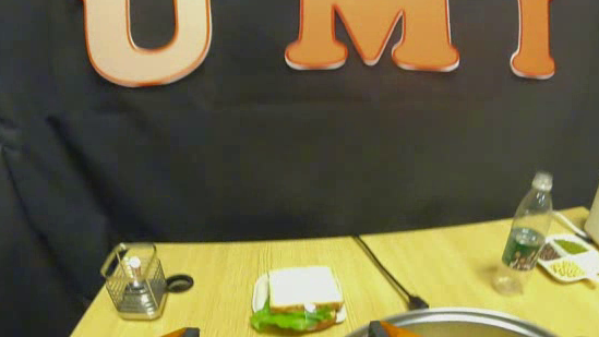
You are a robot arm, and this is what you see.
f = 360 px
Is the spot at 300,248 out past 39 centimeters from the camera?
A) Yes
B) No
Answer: A) Yes
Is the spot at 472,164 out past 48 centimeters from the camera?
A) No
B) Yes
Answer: B) Yes
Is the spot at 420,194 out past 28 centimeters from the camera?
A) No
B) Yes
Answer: B) Yes
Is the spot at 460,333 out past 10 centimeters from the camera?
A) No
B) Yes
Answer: B) Yes
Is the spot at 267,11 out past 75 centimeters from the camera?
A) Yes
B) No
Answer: B) No
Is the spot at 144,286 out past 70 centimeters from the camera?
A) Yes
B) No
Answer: B) No
